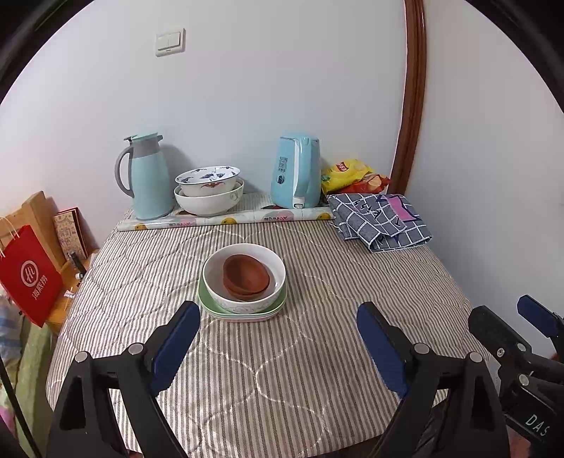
How far is the spot at pixel <312, 420> located from the spot at pixel <225, 317> (cm)? Reply in plain English.

Roughly 19.3 cm.

Which is closer: the spot at pixel <152, 358>, the spot at pixel <280, 273>? Reply in plain English.

Pretty sure it's the spot at pixel <152, 358>.

From where this photo was taken, how far away is the spot at pixel <187, 88> (cm)? Reply in plain English.

About 47.2 cm.

Estimate how far from the lens the spot at pixel <454, 175> is. Use cm. Reply in plain English.

Depth: 48.4 cm.

What is the depth value of the spot at pixel <312, 420> (cm)? Reply in plain English.

The camera is 20.8 cm from the spot at pixel <312, 420>.

At what distance from the camera does the spot at pixel <367, 218> appear (cm)? Reply in plain English.

Estimated at 52.0 cm.

